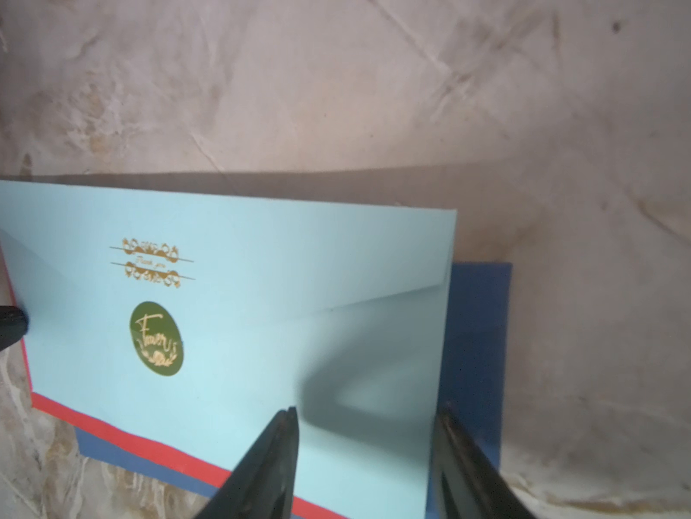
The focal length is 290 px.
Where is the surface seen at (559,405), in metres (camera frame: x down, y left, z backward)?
(0.042, -0.065, -0.084)

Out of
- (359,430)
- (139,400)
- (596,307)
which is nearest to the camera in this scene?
(596,307)

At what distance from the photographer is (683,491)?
77mm

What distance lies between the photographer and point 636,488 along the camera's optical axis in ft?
0.267

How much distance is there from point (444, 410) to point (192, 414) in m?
0.106

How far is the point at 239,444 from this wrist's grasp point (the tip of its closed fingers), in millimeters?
61

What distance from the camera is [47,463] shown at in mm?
193

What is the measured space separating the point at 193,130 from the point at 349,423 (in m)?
0.112

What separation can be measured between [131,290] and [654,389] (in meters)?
0.184

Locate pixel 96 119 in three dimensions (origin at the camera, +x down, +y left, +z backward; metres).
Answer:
(-0.052, 0.100, -0.123)

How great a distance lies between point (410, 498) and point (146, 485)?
147 millimetres

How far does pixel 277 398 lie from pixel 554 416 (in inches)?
3.64

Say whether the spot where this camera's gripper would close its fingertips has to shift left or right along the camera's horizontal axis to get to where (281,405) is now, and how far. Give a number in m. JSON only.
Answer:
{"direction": "left", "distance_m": 0.030}

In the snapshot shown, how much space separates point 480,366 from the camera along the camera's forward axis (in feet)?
0.293

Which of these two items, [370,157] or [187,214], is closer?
[370,157]

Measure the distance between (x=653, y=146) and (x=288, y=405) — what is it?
5.11 inches

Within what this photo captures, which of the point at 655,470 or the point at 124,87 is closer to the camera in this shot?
the point at 655,470

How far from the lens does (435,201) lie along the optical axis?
8.5 centimetres

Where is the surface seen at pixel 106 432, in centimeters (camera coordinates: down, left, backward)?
(8.4, 12.4, -16.0)

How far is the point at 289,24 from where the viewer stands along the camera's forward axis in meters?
0.090

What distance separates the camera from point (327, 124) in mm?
91

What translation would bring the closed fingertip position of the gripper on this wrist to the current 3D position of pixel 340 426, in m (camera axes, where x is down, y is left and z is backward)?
(0.005, 0.008, -0.007)

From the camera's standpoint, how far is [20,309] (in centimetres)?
16.4

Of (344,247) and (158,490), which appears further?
(158,490)

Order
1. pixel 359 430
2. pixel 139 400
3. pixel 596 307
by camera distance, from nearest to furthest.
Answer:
1. pixel 596 307
2. pixel 359 430
3. pixel 139 400

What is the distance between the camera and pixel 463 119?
0.078 metres

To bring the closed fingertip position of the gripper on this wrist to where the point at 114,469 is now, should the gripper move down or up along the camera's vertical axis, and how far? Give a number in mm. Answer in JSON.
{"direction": "down", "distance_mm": 58}
